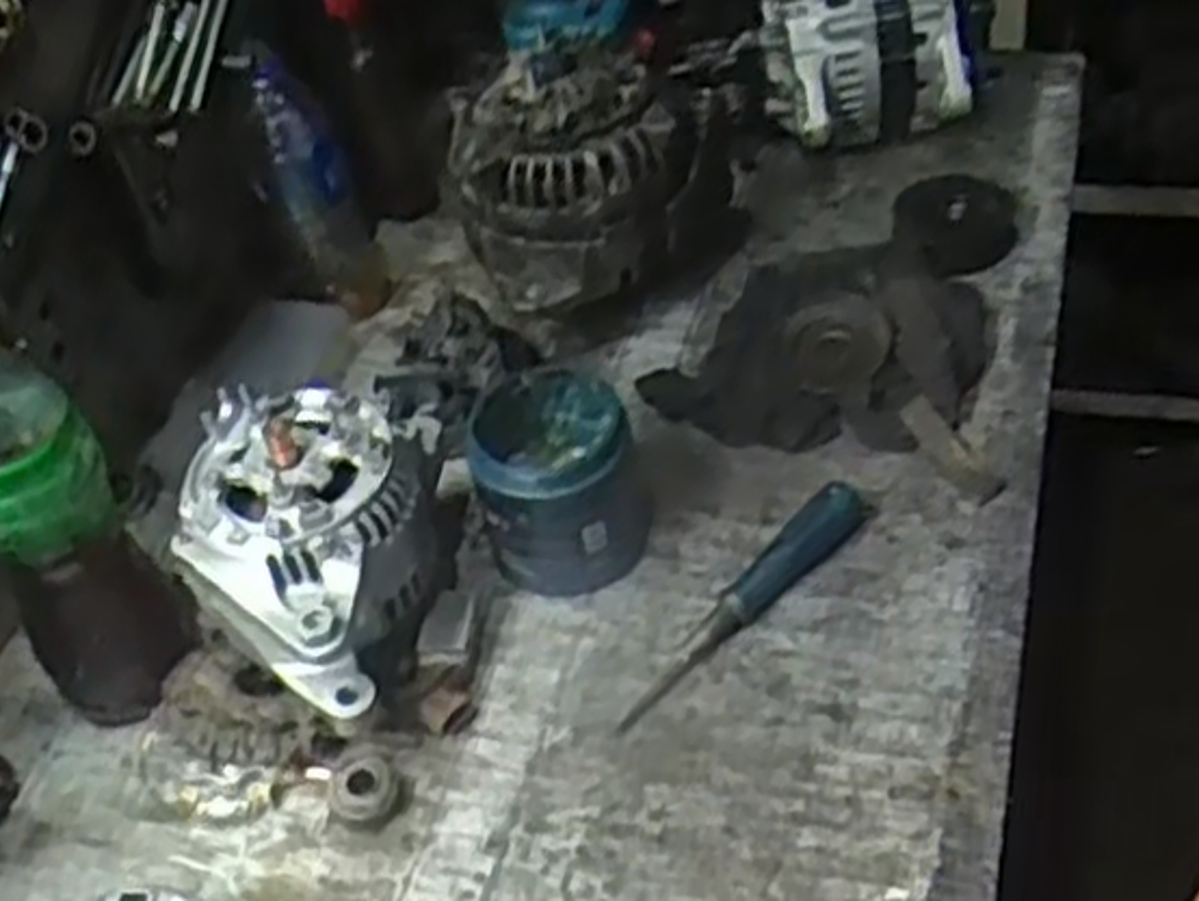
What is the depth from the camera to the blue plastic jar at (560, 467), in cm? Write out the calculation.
Opposite edges: (560, 367), (560, 596)
True span across the line of sight ≈ 13.2 cm
Span in the image = 596 - 367 = 229 px
Focal length ≈ 1460 px
Depth = focal length × true span / span in the image = 1460 × 13.2 / 229 = 84.2 cm
